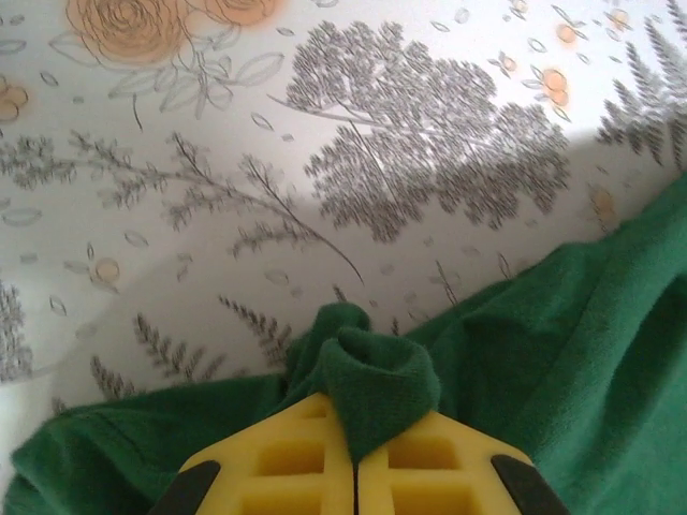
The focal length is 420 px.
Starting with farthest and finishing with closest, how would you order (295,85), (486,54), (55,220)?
1. (486,54)
2. (295,85)
3. (55,220)

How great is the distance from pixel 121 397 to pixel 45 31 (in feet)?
0.42

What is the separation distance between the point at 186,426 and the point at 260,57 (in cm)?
13.8

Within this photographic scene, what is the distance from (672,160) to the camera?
0.21 m

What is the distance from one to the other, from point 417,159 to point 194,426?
132 mm

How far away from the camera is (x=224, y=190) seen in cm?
15.6

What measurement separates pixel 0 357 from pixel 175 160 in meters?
0.09

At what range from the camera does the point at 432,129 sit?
0.18 m

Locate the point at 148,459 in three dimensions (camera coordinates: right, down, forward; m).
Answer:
(-0.065, 0.066, 0.135)

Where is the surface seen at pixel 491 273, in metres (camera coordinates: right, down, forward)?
(0.062, 0.006, 0.181)

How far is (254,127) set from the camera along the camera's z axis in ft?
0.52

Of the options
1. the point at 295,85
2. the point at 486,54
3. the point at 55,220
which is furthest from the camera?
the point at 486,54

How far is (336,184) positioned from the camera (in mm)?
166

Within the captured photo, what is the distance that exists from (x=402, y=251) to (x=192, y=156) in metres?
0.09

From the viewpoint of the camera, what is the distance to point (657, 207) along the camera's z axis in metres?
0.19

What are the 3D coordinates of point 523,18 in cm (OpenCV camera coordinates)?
(8.0, -10.9, 18.9)

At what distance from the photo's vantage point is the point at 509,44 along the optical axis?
187 mm

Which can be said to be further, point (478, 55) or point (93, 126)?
point (478, 55)

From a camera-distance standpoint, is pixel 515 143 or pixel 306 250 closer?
pixel 306 250

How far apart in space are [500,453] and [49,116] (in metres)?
0.17

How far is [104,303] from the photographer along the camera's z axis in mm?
145

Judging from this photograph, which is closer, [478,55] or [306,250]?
[306,250]

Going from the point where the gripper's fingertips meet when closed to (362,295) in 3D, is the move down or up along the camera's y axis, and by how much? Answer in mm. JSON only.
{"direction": "up", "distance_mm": 19}

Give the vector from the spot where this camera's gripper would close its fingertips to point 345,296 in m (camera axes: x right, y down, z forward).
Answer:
(-0.003, -0.019, 0.072)

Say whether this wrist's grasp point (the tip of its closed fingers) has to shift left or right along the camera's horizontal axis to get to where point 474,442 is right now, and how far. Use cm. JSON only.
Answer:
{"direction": "right", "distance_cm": 1.9}

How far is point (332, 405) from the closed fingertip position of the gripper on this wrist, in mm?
14

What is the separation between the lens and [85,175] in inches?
5.68
